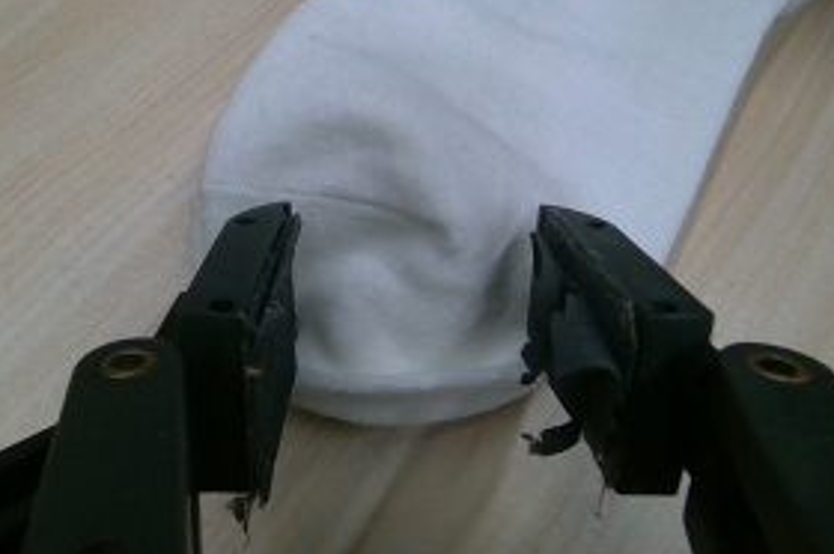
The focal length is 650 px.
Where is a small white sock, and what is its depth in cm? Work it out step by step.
Position in the image: (498, 78)
Endpoints: (308, 0), (680, 225)
Size in pixels = √((680 − 308)² + (225 − 0)²) = 435 px
Physical size ≈ 7.6 cm
Depth = focal length × physical size / size in pixels = 650 × 7.6 / 435 = 11.4 cm
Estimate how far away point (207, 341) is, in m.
0.067
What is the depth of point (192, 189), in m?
0.124
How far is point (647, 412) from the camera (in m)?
0.069
